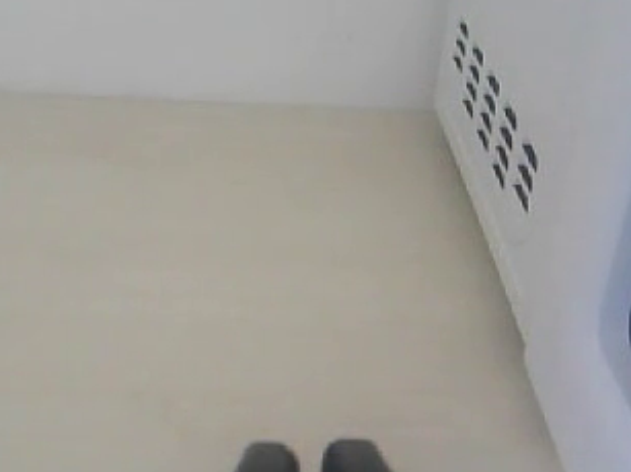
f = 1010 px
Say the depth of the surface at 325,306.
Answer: Somewhere near 0.500 m.
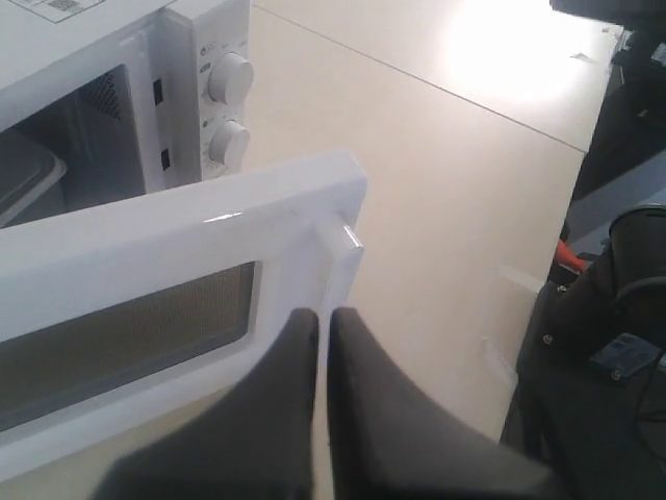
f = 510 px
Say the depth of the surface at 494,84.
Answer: Somewhere near 0.855 m.
